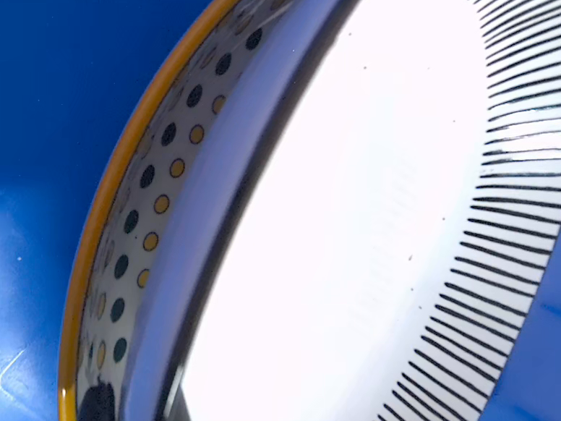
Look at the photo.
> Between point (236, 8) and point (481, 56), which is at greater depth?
point (481, 56)
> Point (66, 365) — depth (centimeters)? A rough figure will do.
10
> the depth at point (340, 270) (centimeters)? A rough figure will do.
18
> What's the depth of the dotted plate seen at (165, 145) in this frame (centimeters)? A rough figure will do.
10
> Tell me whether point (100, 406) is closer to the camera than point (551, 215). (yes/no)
yes
